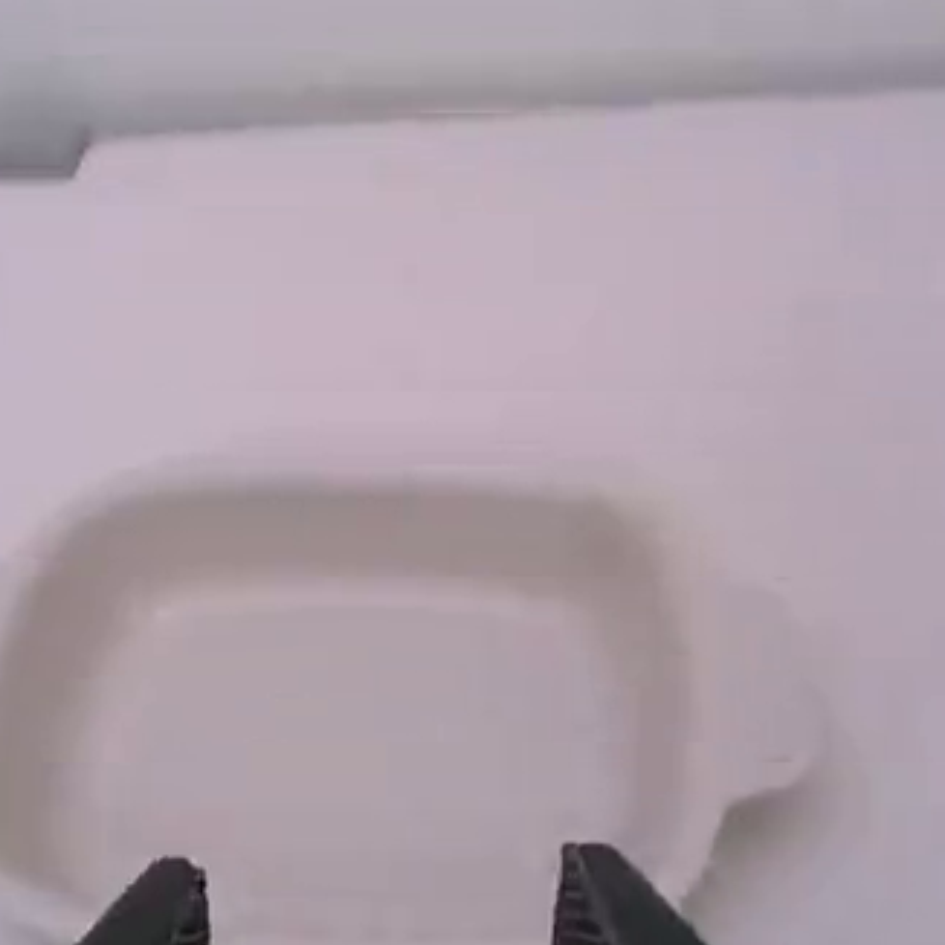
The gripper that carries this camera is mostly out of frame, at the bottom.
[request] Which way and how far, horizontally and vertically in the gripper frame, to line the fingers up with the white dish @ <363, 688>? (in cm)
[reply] The gripper should go 0.6 cm left and 12.1 cm down.
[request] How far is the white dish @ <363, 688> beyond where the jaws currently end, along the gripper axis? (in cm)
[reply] I'd say 20.2 cm.
